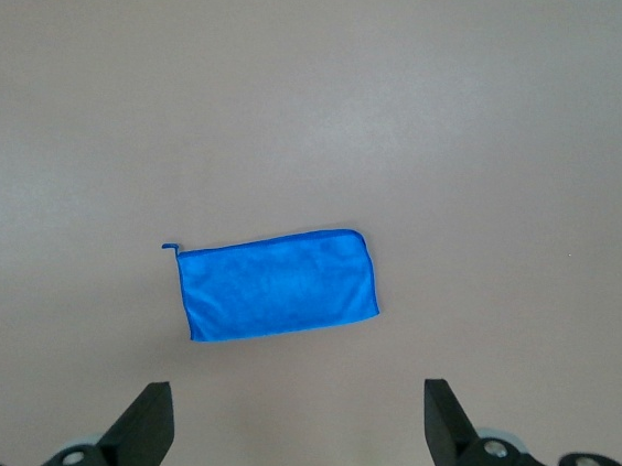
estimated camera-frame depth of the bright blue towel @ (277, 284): 0.666 meters
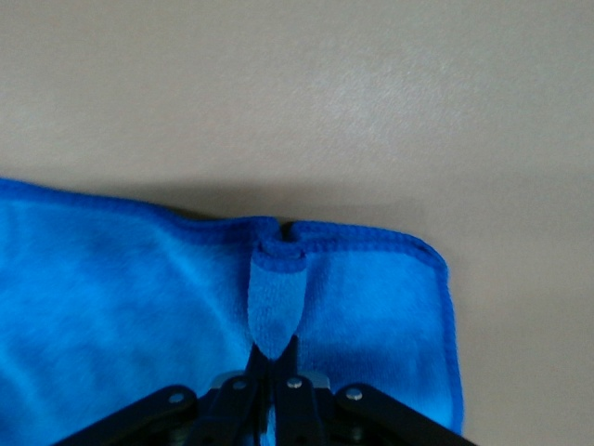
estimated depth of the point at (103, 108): 0.144 meters
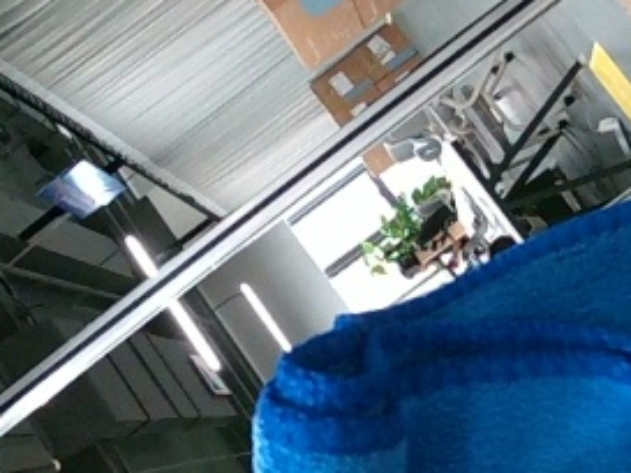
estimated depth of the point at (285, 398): 0.132 meters
